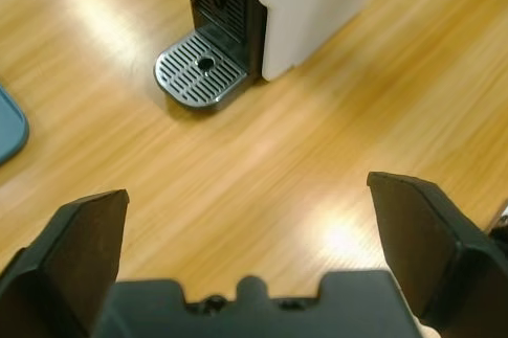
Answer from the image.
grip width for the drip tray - 8.5 cm.
